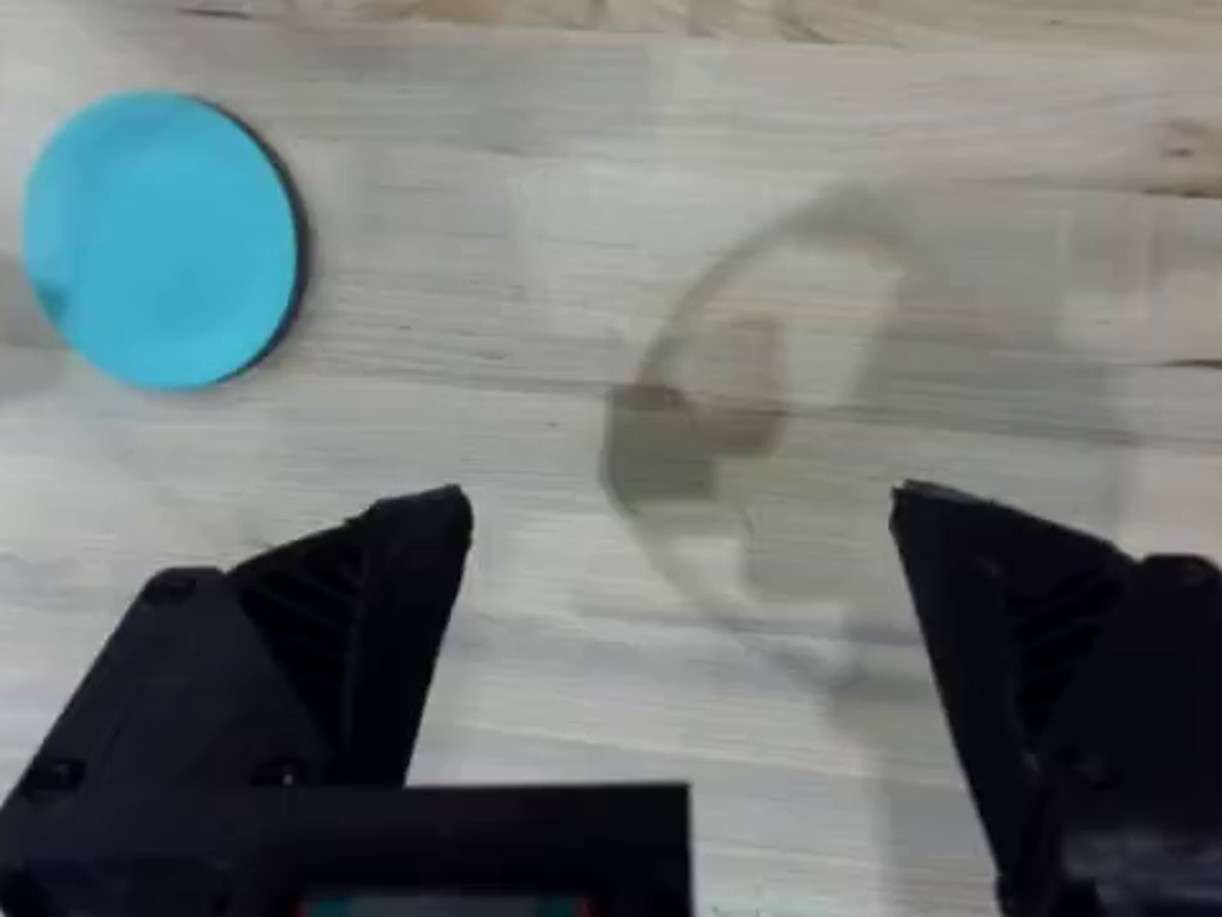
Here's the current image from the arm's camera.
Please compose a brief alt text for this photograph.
An open black gripper is held above a pale wooden surface on which a round blue object rests.

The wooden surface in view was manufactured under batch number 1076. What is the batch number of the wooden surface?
The batch number of the wooden surface is 1076.

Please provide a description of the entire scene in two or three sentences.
The photograph shows a pale wooden surface with visible grain, viewed from above, with a round blue object resting at the upper left. Two black gripper fingers extend into the view from the lower left and lower right, with a gap between them. Soft shadows fall across the wood near the centre and right of the scene.

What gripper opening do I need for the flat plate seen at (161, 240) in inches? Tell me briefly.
About 4.7 inches, judging by the image.

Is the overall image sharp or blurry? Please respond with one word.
Blurry

